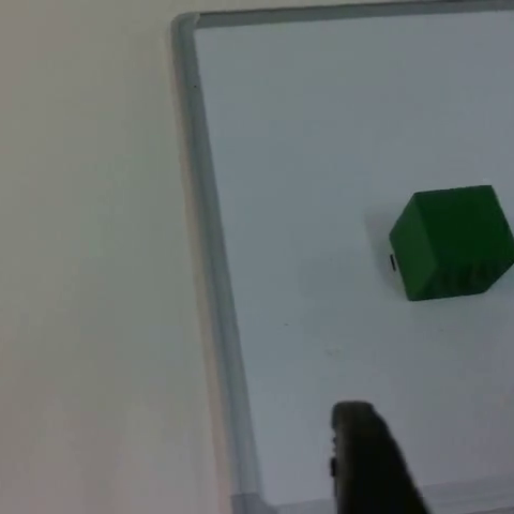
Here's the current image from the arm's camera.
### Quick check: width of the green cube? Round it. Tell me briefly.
For the green cube, the width is 7 cm.

